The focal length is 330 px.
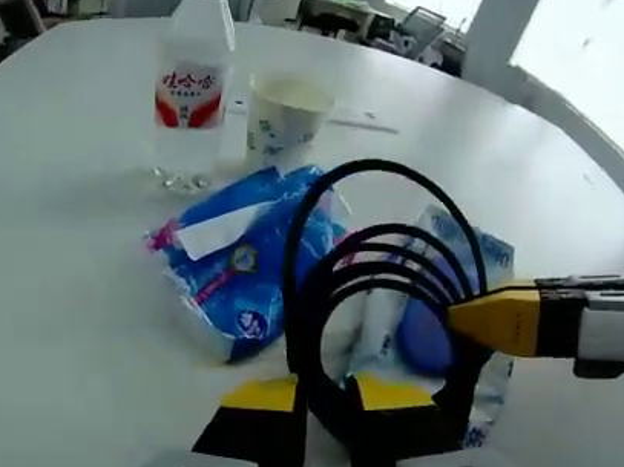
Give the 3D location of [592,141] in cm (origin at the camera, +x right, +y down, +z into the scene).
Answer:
(172.4, -56.4, 138.3)

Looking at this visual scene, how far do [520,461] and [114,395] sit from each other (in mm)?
270

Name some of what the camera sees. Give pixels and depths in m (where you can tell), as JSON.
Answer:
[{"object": "blue tissue pack", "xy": [235, 256], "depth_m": 0.192}, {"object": "water bottle", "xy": [193, 80]}, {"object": "paper cup", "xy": [285, 114], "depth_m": 0.250}, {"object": "coiled black cable", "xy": [380, 256]}, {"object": "white table", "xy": [20, 294]}]

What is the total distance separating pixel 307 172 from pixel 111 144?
223mm

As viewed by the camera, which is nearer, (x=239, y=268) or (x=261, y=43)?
(x=239, y=268)

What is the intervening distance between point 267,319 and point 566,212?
1.586 ft

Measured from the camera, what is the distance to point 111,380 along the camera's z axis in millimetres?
153

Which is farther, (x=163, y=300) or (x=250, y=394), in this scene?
(x=163, y=300)

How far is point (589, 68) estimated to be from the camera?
4.338 ft

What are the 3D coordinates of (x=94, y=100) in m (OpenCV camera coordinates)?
(-0.304, -0.175, 0.342)

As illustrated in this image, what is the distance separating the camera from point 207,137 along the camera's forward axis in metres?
0.235

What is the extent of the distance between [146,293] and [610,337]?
0.250m

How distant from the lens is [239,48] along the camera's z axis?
21.34 inches

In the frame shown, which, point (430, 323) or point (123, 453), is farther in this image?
point (430, 323)

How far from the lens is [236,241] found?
194mm

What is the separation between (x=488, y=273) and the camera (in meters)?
0.261

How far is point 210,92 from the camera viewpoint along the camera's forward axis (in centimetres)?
20.7

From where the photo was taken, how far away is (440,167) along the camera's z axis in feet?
1.235
